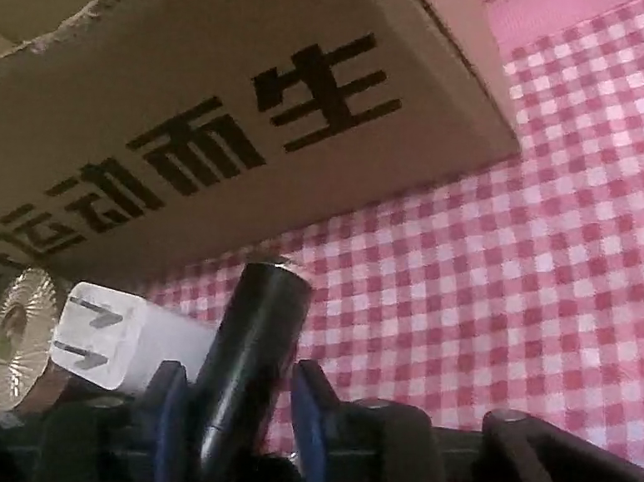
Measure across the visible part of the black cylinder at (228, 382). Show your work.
Physical size ≈ 2.0 cm
Endpoints: (199, 371), (275, 402)
Size in pixels = sqrt((275 - 199)^2 + (402 - 371)^2) = 82 px
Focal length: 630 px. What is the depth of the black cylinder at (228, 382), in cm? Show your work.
Distance from the camera = focal length * physical size / size in pixels = 630 * 2.0 / 82 = 15.4 cm
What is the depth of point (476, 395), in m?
0.140
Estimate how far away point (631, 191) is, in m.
0.132
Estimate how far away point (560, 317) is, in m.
0.134
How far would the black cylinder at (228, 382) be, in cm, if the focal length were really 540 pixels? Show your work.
Distance from the camera = focal length * physical size / size in pixels = 540 * 2.0 / 82 = 13.2 cm
